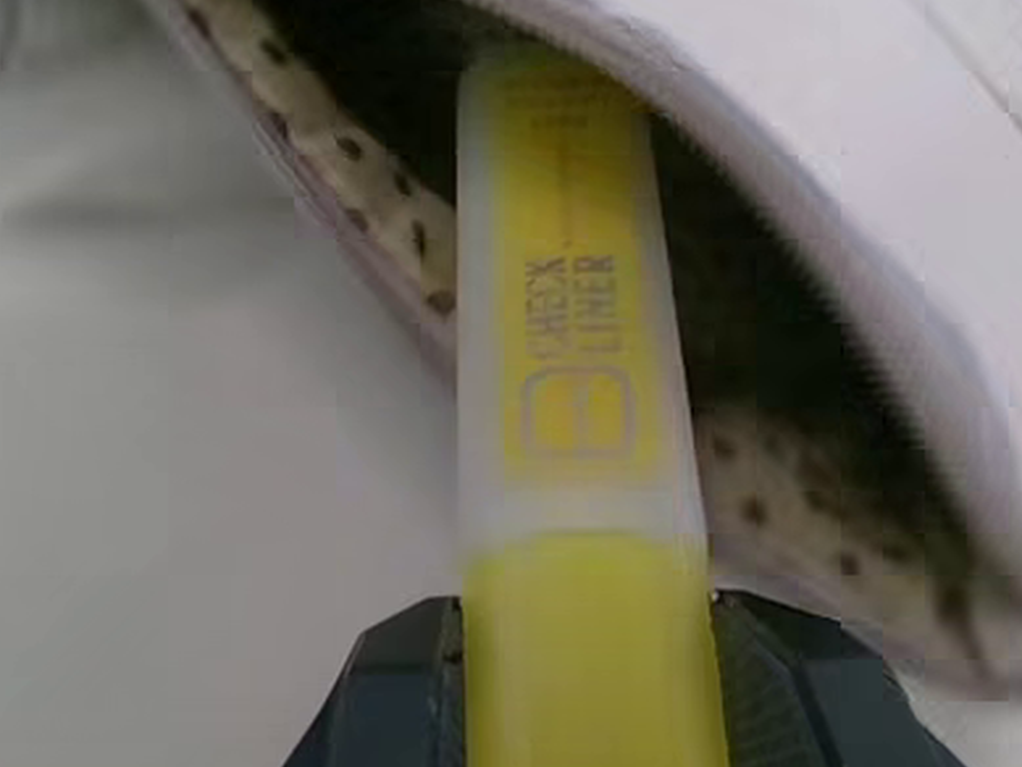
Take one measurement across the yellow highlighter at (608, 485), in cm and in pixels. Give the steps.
Physical size: about 2.3 cm
Edge pixels: (460, 492), (696, 482)
Apparent size = sqrt((696 - 460)^2 + (492 - 482)^2) = 236 px
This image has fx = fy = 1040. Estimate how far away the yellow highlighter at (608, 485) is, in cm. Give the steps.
Depth = focal length * physical size / apparent size = 1040 * 2.3 / 236 = 10.1 cm
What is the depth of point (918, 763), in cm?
6.7
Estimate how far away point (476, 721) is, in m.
0.091
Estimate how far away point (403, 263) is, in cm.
13.6
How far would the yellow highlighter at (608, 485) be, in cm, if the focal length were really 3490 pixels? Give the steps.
Depth = focal length * physical size / apparent size = 3490 * 2.3 / 236 = 34.0 cm
